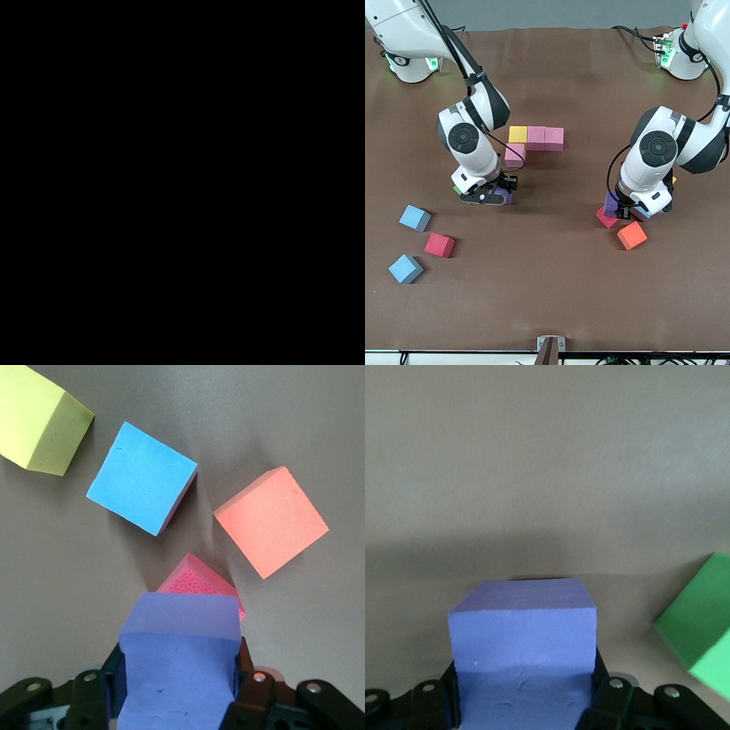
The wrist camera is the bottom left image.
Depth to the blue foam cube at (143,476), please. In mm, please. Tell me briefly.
The blue foam cube at (143,476) appears at a camera distance of 214 millimetres.

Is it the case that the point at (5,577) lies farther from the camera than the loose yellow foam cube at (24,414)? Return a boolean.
true

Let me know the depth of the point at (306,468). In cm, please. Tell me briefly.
The point at (306,468) has a depth from the camera of 26.3 centimetres.

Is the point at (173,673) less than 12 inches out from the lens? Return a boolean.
true

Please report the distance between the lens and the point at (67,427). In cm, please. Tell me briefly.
Looking through the camera, the point at (67,427) is about 23.6 centimetres away.

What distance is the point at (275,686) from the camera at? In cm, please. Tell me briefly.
From where the picture was taken, the point at (275,686) is about 10.9 centimetres away.

